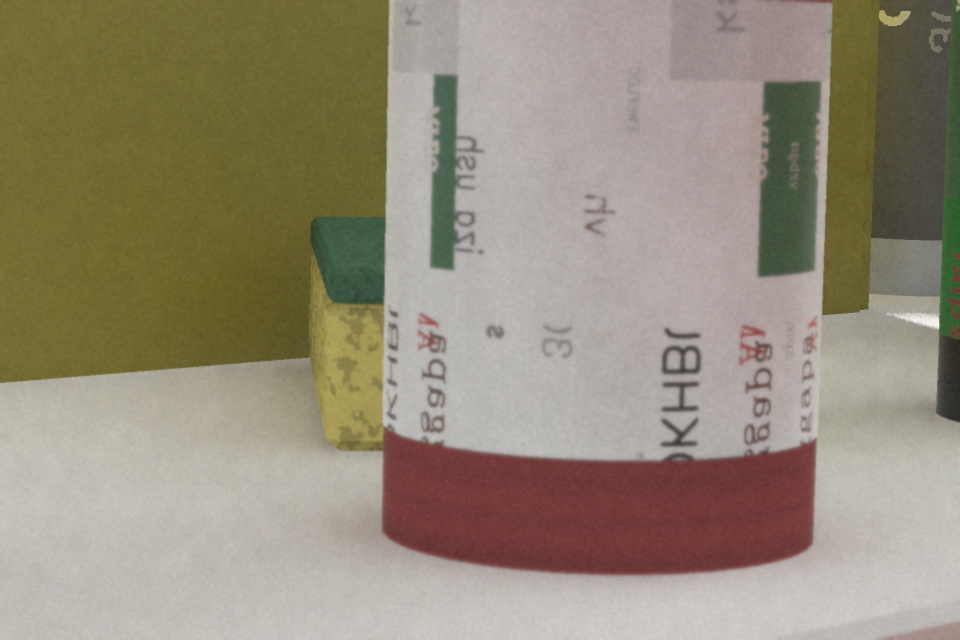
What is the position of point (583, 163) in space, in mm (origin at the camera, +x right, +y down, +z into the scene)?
(13, -20, 336)

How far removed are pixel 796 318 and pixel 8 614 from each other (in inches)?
4.33

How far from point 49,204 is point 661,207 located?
20.4 centimetres

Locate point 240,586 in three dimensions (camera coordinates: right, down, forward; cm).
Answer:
(-3.0, 3.3, 33.1)

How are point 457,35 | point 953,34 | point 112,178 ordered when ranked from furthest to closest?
point 112,178 > point 953,34 > point 457,35

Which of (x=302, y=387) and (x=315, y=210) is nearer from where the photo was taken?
(x=302, y=387)

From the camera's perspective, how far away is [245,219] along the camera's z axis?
542mm

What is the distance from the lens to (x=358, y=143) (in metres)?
0.559

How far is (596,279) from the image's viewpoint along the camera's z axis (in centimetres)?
33.7

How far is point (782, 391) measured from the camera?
1.147 ft

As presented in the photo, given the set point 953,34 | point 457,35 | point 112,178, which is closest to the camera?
point 457,35

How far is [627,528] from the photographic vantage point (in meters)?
0.341

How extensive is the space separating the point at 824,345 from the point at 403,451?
0.836 feet

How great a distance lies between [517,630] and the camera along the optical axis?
12.19 inches

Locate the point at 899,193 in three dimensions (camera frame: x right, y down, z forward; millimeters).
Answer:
(112, -34, 708)

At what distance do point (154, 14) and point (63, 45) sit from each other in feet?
0.071

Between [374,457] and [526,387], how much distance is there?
0.307 ft

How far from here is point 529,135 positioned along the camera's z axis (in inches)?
13.28

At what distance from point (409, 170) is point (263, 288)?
19.8 cm

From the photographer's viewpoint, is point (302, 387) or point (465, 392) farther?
point (302, 387)

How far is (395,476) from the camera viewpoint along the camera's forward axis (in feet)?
1.179

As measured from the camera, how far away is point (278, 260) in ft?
1.798

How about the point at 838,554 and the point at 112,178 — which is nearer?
the point at 838,554
